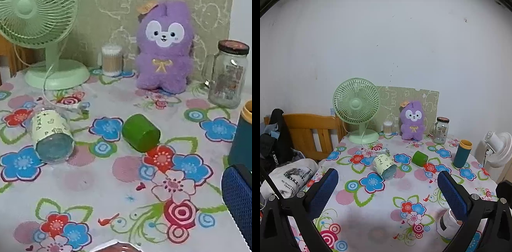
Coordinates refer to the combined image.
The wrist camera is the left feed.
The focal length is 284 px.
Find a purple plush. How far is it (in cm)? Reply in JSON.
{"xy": [164, 46], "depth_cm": 63.2}
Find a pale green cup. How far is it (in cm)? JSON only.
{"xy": [52, 136], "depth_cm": 40.6}
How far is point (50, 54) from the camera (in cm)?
70.9
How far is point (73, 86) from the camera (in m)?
0.69
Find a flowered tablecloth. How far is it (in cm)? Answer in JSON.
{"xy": [129, 184], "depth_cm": 39.2}
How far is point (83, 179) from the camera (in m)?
0.40
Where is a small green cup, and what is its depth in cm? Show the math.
Location: (141, 131)
Endpoints: (126, 119), (154, 148)
Size in pixels = sqrt((154 - 126)^2 + (148 - 119)^2) = 40 px
Real size ≈ 6.8 cm
Distance from the camera = focal length * real size / size in pixels = 284 * 6.8 / 40 = 48.3 cm
